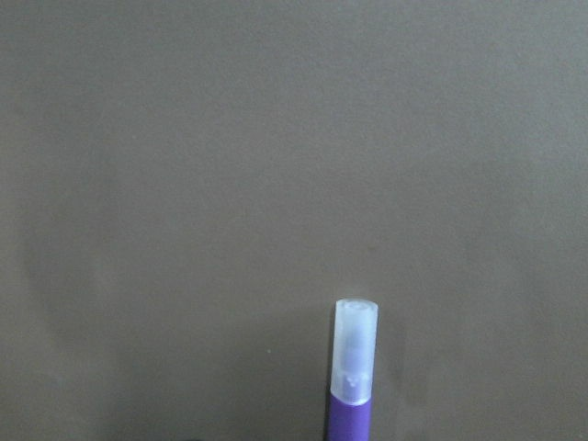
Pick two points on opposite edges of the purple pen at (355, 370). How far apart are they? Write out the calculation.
Real size ≈ 1.5 cm
Opposite edges: (332, 369), (372, 371)
Apparent size = sqrt((372 - 332)^2 + (371 - 369)^2) = 40 px
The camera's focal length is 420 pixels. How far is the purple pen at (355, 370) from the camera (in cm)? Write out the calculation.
Distance = focal length * real size / apparent size = 420 * 1.5 / 40 = 15.8 cm
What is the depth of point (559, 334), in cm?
16.7
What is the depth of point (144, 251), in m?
0.163
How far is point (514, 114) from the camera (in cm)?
15.7
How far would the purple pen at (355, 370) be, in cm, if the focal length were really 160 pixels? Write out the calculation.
Distance = focal length * real size / apparent size = 160 * 1.5 / 40 = 6.0 cm
